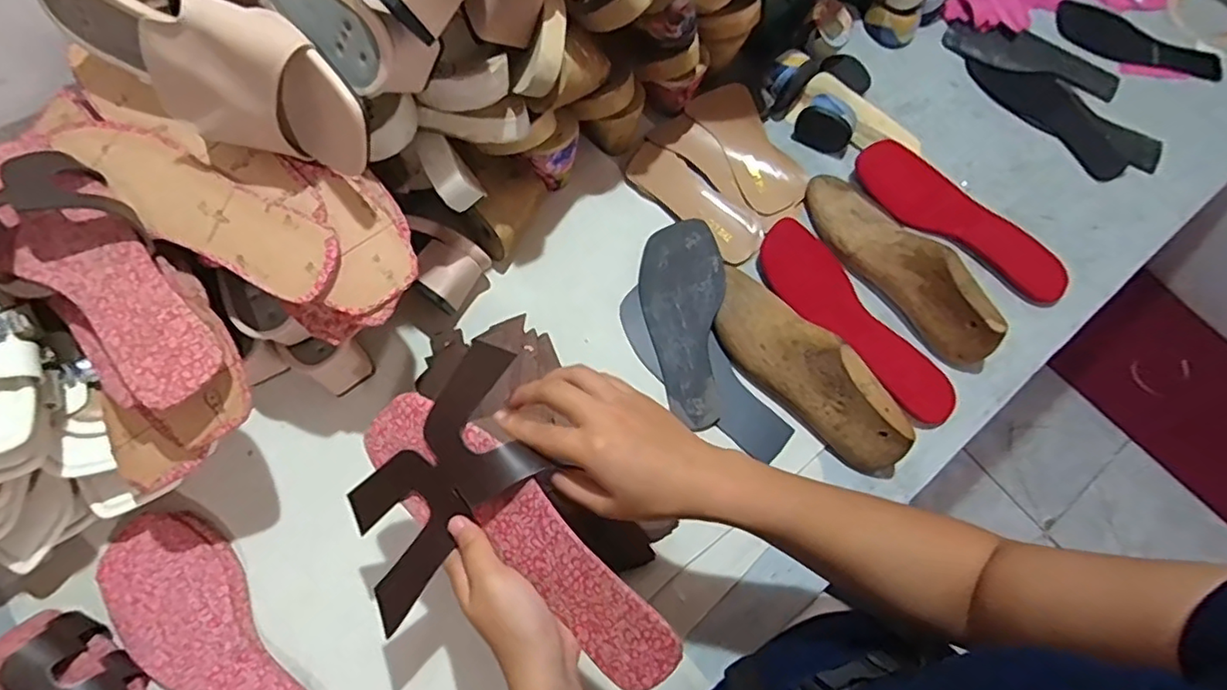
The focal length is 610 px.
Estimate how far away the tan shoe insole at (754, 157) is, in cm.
65.8
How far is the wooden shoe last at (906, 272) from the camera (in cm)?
59.7
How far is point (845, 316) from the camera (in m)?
0.591
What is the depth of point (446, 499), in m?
0.386
